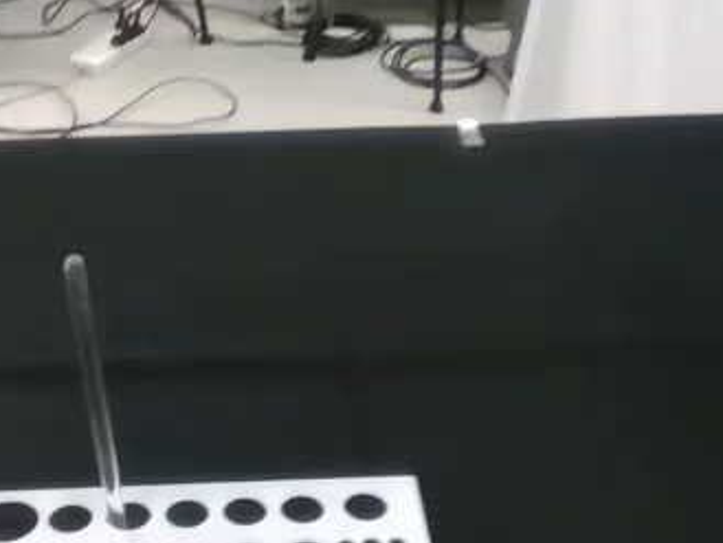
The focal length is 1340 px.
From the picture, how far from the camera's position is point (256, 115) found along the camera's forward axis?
2.864 m

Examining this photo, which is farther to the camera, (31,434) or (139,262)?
(139,262)

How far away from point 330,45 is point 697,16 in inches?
65.57

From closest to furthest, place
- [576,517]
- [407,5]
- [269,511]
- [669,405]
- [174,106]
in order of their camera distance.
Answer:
1. [269,511]
2. [576,517]
3. [669,405]
4. [174,106]
5. [407,5]

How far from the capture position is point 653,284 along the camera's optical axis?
3.297 feet

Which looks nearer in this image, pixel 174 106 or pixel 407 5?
pixel 174 106

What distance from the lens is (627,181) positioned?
44.58 inches

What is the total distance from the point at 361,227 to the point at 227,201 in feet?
0.372

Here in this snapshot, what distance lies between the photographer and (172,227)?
3.408 feet

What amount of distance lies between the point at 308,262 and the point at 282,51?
7.200 feet

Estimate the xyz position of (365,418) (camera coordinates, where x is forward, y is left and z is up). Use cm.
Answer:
(85.8, -0.3, -9.4)

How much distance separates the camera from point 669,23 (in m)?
1.627

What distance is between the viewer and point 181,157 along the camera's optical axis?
1133 millimetres

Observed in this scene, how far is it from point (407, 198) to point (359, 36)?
7.007 ft

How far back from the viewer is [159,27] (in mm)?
3211

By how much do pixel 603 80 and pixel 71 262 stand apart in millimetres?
1400

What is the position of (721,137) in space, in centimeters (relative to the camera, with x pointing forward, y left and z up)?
(120.9, -31.5, 11.8)

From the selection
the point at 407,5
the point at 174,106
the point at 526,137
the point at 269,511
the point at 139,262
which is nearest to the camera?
the point at 269,511

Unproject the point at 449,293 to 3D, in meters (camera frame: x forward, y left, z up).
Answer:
(0.983, -0.064, -0.016)

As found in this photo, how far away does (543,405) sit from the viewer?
881 millimetres

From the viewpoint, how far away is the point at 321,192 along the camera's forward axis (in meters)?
1.094

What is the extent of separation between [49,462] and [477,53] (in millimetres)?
2432

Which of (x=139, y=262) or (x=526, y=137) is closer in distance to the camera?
(x=139, y=262)
